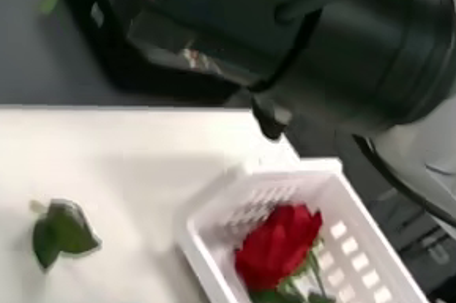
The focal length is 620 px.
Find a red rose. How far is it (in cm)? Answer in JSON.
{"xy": [284, 239], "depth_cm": 70.2}
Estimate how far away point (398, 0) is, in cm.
26.8
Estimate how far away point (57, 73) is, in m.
2.12
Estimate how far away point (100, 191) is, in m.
0.66
